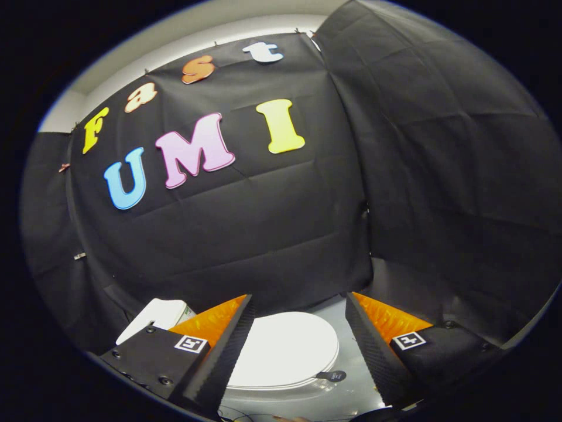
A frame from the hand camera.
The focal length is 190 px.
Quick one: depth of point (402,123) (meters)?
0.518 meters.

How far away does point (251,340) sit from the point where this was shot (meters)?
0.472 meters.

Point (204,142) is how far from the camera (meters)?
0.766 meters.

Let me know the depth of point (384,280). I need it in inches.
34.8 inches.

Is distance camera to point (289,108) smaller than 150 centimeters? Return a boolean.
True

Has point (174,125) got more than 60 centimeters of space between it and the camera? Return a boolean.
True

